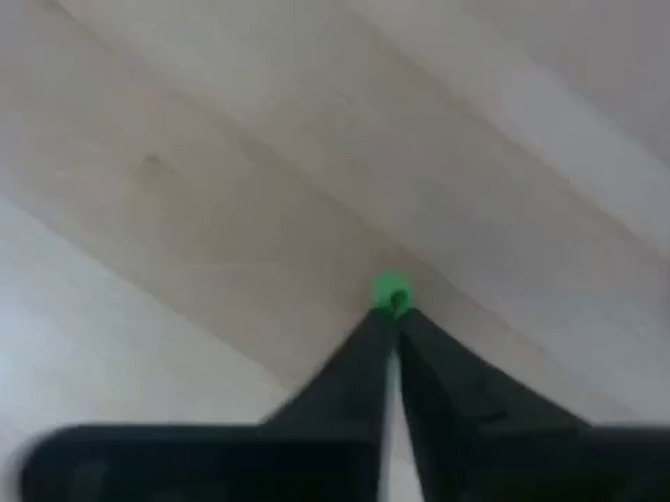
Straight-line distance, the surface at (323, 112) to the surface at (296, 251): 3.2 centimeters.
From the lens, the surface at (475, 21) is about 8.3 centimeters away.
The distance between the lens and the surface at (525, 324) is 10.2 centimeters.
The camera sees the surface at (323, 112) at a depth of 9.3 centimeters.
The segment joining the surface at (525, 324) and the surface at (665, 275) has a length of 3.0 centimeters.
